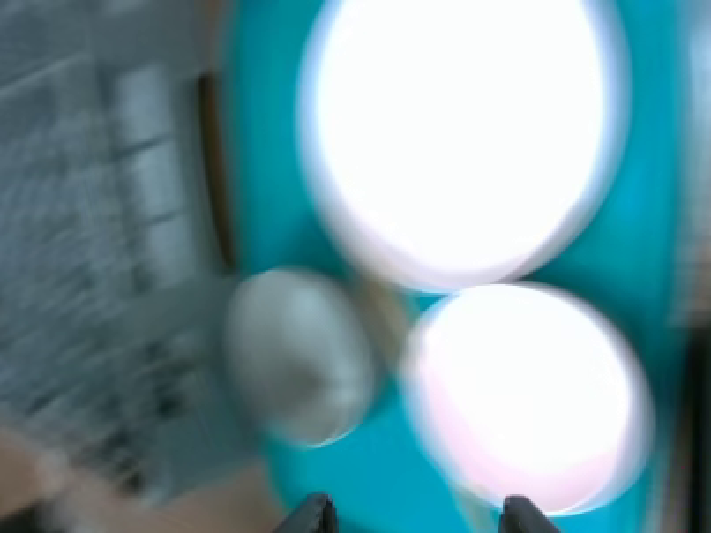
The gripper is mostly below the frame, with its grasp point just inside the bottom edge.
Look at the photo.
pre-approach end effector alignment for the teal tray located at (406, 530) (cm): 0.8 to the left / 24.5 down
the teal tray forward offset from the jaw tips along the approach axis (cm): 24.3
